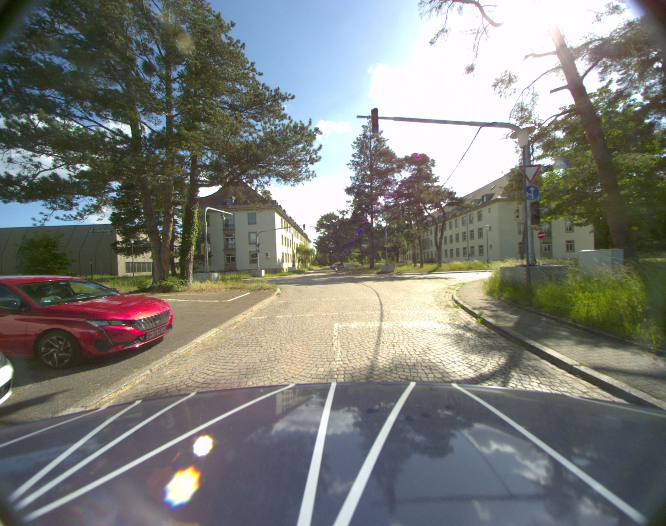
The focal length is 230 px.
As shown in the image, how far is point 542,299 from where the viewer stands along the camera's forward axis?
21.5 ft

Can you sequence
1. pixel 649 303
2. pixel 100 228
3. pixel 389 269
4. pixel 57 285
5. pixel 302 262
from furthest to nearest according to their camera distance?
pixel 302 262 > pixel 100 228 > pixel 389 269 > pixel 57 285 > pixel 649 303

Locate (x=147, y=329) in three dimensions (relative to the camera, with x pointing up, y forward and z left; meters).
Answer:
(-1.19, 4.37, 3.50)

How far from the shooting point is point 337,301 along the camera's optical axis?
9.99m

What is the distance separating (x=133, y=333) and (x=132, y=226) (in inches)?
1476

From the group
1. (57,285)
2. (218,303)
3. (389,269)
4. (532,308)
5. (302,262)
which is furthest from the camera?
(302,262)

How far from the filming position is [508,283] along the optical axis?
349 inches

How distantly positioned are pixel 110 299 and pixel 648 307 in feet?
33.8

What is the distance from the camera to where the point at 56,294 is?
4.44m

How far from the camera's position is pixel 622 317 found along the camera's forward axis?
14.3 ft

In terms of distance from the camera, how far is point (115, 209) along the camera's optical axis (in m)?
10.6

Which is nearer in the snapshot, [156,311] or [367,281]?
[156,311]

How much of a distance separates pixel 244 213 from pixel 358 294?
36.3 metres

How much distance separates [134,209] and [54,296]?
37148 millimetres

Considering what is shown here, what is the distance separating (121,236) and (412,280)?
4404 cm

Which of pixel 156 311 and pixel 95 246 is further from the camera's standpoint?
pixel 95 246

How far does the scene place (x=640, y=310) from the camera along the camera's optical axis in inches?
159

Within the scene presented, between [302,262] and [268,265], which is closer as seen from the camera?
[268,265]

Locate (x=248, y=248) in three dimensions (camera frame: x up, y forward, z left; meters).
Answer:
(3.03, 41.89, 15.36)

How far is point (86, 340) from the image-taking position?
3651mm

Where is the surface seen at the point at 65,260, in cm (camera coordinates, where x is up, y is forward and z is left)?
(74, 3041, 3499)

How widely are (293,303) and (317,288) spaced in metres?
5.91

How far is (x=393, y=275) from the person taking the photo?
25058mm
